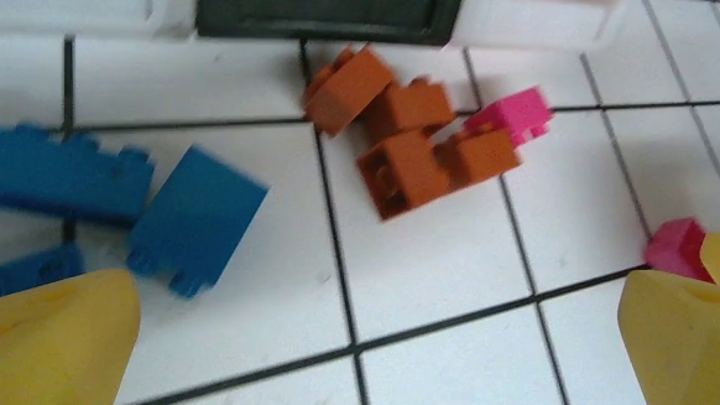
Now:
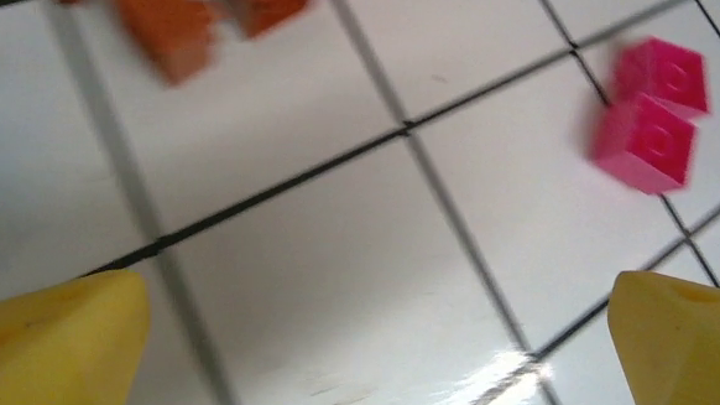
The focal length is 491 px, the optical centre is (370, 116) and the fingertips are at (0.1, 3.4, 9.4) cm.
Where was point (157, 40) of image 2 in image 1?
[411, 194]
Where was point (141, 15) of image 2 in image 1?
[401, 172]
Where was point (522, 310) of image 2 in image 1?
out of view
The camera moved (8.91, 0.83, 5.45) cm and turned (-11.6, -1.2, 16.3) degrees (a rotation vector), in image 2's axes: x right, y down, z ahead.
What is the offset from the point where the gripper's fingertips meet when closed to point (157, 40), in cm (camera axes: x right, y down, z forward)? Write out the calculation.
In image 1: (411, 194)
Lens distortion: small
With the camera's turn undone = (411, 194) rotated by (11.6, 1.2, -16.3) degrees = (427, 79)
Parallax in x = 427 - 157 = 270 px
Pixels from centre = 427 - 370 = 57 px
Depth = (focal length * move right - pixels from centre * move ahead) / parallax = (491 * 8.91 - 57 * 5.45) / 270 = (4374.81 - 310.65) / 270 = 4064.16 / 270 = 15.1 cm
Right of the camera = (x - centre x) * depth / focal length = (157 - 370) * 15.1 / 491 = -6.6 cm
Down from the camera = (y - centre y) * depth / focal length = (40 - 116) * 15.1 / 491 = -2.3 cm
Offset = (right, down, depth) - fingertips = (-6.6, -2.3, 15.1) - (0.1, 3.4, 9.4) = (-6.7, -5.7, 5.7) cm
Between the fingers? no
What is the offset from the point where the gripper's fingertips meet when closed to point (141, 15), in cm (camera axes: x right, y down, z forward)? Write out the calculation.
In image 1: (401, 172)
Lens distortion: small
With the camera's turn undone = (401, 172) rotated by (11.6, 1.2, -16.3) degrees = (412, 61)
Parallax in x = 412 - 141 = 271 px
Pixels from centre = 412 - 370 = 42 px
Depth = (focal length * move right - pixels from centre * move ahead) / parallax = (491 * 8.91 - 42 * 5.45) / 271 = (4374.81 - 228.9) / 271 = 4145.91 / 271 = 15.3 cm
Right of the camera = (x - centre x) * depth / focal length = (141 - 370) * 15.3 / 491 = -7.1 cm
Down from the camera = (y - centre y) * depth / focal length = (15 - 116) * 15.3 / 491 = -3.1 cm
Offset = (right, down, depth) - fingertips = (-7.1, -3.1, 15.3) - (0.1, 3.4, 9.4) = (-7.2, -6.5, 5.9) cm
Between the fingers? no
